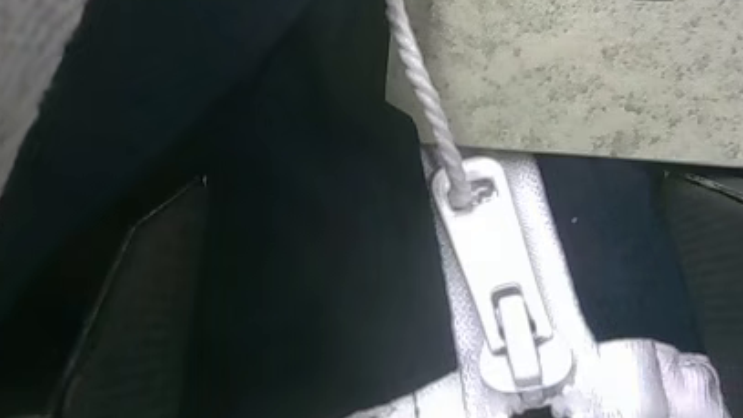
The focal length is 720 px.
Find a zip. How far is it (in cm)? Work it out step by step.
Position in the image: (523, 364)
Edge pixels: (464, 380), (585, 364)
Span in pixels = sqrt((585 - 464)^2 + (380 - 364)^2) = 122 px
Real span ≈ 1.6 cm
Distance from the camera = focal length * real span / span in pixels = 720 * 1.6 / 122 = 9.4 cm
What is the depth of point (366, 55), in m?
0.099
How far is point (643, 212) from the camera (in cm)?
9.6
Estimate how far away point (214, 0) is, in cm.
6.9
